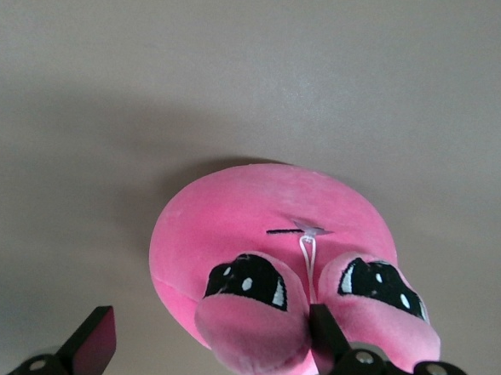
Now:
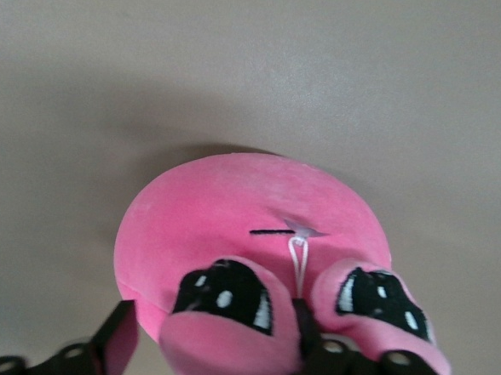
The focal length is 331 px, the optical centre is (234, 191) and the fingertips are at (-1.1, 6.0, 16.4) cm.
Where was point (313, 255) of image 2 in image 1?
[320, 250]
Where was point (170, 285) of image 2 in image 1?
[201, 277]
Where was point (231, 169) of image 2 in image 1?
[249, 179]
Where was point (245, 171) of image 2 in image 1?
[261, 180]
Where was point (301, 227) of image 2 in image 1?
[309, 227]
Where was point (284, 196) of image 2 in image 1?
[295, 201]
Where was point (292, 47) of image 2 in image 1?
[301, 67]
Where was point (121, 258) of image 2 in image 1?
[156, 258]
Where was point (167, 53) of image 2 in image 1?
[189, 78]
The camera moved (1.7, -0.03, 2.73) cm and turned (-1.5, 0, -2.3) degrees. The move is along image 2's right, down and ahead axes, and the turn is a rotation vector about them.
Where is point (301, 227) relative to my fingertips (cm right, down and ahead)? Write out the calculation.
In image 1: (309, 227)
Lens distortion: small
Without the rotation = (309, 227) rotated by (1.5, 0, 2.3) degrees = (307, 221)
Disparity in x = 307 − 301 = 6 px, too small to triangulate
Depth ≈ 17.6 cm
Right of the camera = (x − centre x) × depth ÷ focal length = (301 − 234) × 17.6 ÷ 331 = 3.6 cm
Down from the camera = (y − centre y) × depth ÷ focal length = (227 − 191) × 17.6 ÷ 331 = 1.9 cm
From the fingertips = (right, down, depth) − fingertips = (3.6, 1.9, 17.6) − (-1.1, 6.0, 16.4) = (4.7, -4.1, 1.2) cm
Between the fingers? no
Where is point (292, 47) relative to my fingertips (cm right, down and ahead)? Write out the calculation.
In image 1: (301, 67)
Lens distortion: small
Without the rotation = (301, 67) rotated by (1.5, 0, 2.3) degrees = (307, 60)
Disparity in x = 307 − 292 = 15 px
Pixels from centre = 307 − 234 = 73 px
Depth = (focal length × move right − pixels from centre × move ahead) ÷ disparity = (331 × 1.7 − 73 × 2.73) ÷ 15 = (562.7 − 199.29) ÷ 15 = 363.41 ÷ 15 = 24.2 cm
Right of the camera = (x − centre x) × depth ÷ focal length = (292 − 234) × 24.2 ÷ 331 = 4.2 cm
Down from the camera = (y − centre y) × depth ÷ focal length = (47 − 191) × 24.2 ÷ 331 = -10.5 cm
From the fingertips = (right, down, depth) − fingertips = (4.2, -10.5, 24.2) − (-1.1, 6.0, 16.4) = (5.3, -16.5, 7.8) cm
Between the fingers? no
